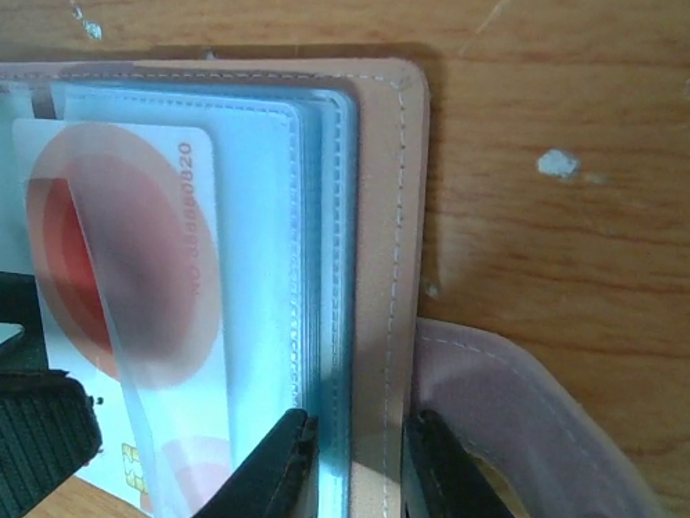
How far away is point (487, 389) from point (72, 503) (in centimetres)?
14.7

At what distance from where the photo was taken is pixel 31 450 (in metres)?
0.087

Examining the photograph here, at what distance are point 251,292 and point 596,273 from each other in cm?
5.4

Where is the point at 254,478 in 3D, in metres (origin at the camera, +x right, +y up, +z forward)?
(-0.012, -0.028, 0.070)

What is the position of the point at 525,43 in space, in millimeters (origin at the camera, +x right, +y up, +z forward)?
(24, 29, 71)

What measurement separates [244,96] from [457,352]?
2.07 inches

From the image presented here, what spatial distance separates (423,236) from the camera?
0.086m

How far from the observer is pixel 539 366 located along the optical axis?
82 mm

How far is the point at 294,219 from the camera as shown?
8.5 centimetres

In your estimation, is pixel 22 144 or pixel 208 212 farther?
pixel 22 144

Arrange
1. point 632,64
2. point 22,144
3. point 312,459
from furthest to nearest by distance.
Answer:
point 22,144 → point 312,459 → point 632,64

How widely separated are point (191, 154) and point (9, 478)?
59 mm

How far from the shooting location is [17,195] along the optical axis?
0.127m

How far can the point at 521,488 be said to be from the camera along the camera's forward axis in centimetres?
8.5

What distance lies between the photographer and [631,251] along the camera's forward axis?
71 mm

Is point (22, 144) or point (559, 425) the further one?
point (22, 144)

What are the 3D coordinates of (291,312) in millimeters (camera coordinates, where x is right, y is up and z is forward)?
(-9, -9, 91)

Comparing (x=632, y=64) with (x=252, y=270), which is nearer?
(x=632, y=64)

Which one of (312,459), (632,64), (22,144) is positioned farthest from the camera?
(22,144)

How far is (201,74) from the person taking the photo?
9.7 centimetres

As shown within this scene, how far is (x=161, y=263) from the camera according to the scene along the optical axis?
0.101 m

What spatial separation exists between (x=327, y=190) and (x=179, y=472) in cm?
7.2

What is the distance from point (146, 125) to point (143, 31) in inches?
0.92
